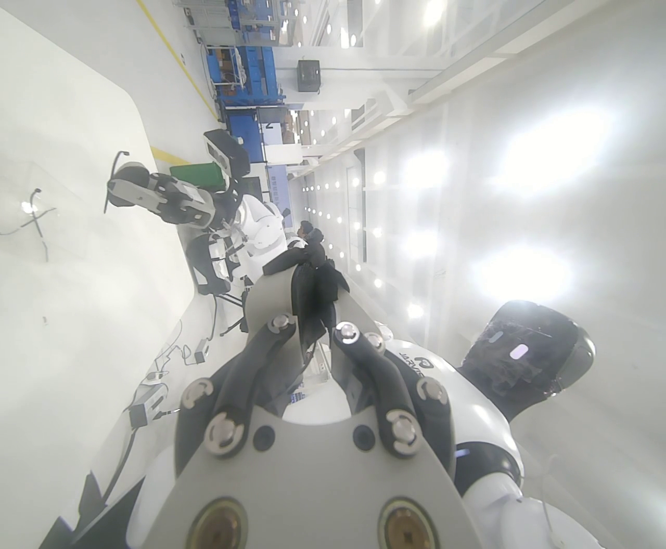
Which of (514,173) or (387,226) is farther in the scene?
(387,226)

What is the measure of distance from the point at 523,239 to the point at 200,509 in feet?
13.815

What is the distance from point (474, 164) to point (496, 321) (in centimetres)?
402.9

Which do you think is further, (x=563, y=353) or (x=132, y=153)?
(x=132, y=153)

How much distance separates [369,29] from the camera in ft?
14.558

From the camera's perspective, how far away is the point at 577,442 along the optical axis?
2.832 metres

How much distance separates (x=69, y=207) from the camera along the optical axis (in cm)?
36.9

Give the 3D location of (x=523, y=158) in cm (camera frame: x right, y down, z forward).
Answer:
(265.3, -148.9, 304.0)

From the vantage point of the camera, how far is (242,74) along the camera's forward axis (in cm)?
440.0

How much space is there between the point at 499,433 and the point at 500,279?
3.940 metres

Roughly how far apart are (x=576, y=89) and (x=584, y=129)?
1.465 feet

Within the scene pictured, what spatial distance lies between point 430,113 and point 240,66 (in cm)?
359.7

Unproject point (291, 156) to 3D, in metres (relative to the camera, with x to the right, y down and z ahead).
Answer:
(-0.723, -2.924, 5.854)

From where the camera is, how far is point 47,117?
0.355 m

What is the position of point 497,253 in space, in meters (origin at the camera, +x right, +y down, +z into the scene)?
(2.650, -0.287, 3.472)

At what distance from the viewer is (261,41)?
160.31 inches

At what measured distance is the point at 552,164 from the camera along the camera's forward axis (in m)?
2.804

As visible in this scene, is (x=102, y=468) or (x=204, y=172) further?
(x=204, y=172)

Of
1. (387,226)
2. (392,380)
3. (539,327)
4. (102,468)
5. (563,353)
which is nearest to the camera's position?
(392,380)

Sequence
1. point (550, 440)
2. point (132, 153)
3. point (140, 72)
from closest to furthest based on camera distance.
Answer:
point (132, 153) → point (140, 72) → point (550, 440)

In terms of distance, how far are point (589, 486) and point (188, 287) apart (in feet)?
15.871

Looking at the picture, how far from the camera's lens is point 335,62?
4.282 meters

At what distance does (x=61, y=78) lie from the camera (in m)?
0.393
